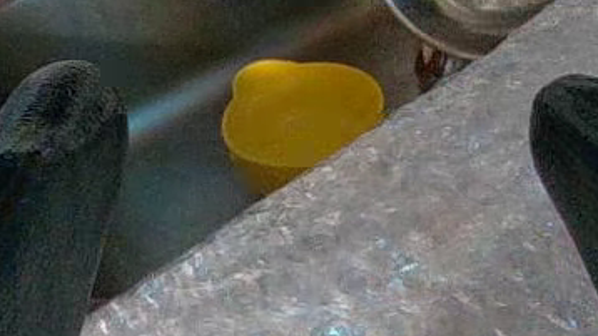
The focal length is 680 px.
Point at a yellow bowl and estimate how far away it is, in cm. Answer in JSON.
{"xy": [293, 112], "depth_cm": 43.7}
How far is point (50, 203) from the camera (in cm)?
7.3
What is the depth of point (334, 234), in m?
0.17
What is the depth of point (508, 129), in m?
0.18
